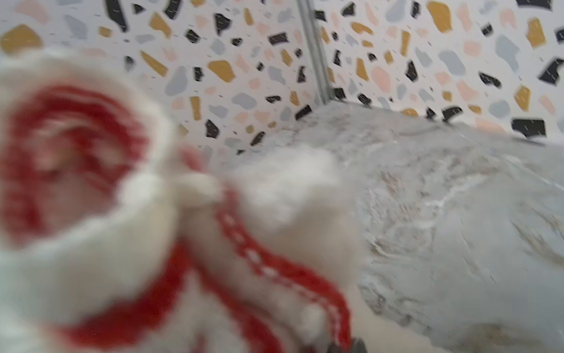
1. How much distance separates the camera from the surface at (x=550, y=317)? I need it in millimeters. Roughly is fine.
It's roughly 273 millimetres from the lens.
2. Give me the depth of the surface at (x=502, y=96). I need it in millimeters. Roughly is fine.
518 millimetres or so.
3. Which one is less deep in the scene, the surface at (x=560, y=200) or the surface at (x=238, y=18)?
That would be the surface at (x=560, y=200).
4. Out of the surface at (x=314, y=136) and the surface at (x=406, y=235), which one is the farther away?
The surface at (x=314, y=136) is further away.
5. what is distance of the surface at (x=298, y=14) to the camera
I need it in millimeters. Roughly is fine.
Close to 833 millimetres.
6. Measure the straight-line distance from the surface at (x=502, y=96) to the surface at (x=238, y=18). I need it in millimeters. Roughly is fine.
Just about 578 millimetres.
